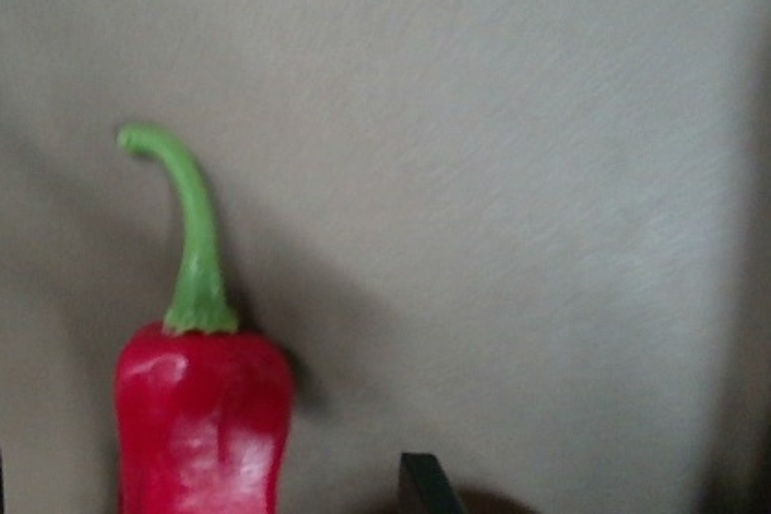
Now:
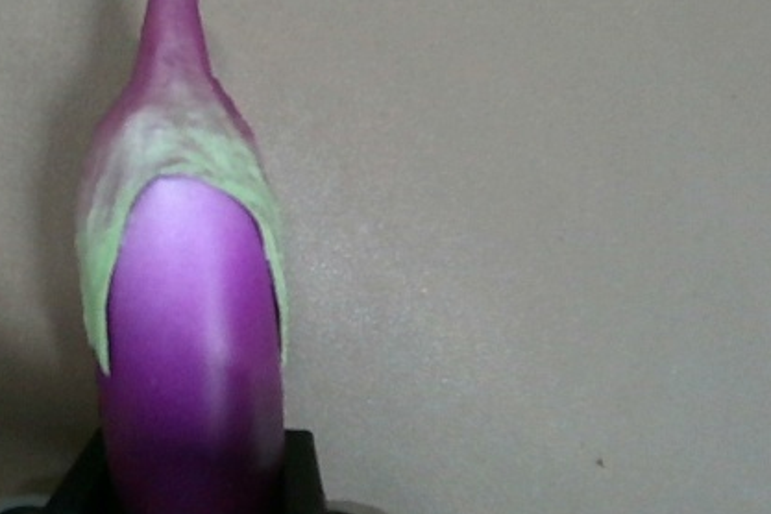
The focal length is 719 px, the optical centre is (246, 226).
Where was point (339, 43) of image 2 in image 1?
out of view
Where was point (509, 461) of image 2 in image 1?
out of view
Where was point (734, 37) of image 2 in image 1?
out of view
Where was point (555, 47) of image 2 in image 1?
out of view
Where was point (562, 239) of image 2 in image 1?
out of view
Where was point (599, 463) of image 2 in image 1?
out of view
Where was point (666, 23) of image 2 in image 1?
out of view
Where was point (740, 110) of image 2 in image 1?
out of view
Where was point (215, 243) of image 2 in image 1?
out of view
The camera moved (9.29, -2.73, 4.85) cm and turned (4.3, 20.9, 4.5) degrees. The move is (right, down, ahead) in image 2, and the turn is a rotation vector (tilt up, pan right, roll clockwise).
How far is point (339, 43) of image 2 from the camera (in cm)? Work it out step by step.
Same point in image 1: out of view, so can't triangulate
Depth ≈ 15.7 cm
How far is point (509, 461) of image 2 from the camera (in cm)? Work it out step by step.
Same point in image 1: out of view, so can't triangulate
Depth ≈ 19.1 cm
